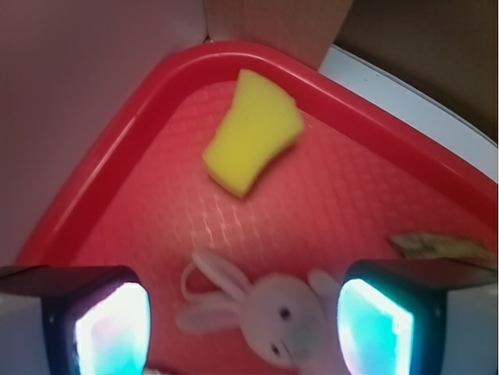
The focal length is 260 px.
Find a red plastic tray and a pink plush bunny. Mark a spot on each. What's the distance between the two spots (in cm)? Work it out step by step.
Red plastic tray: pixel (362, 179), depth ≈ 14.4 cm
Pink plush bunny: pixel (284, 316), depth ≈ 10.2 cm
Offset across the image ≈ 7.7 cm
Depth offset = 14.4 − 10.2 = 4.2 cm
Total distance = √(offset across the image² + depth offset²) = √(7.7² + 4.2²) = 8.8 cm
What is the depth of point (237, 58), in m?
0.147
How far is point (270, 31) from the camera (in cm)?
13.9
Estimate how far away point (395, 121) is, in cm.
13.8
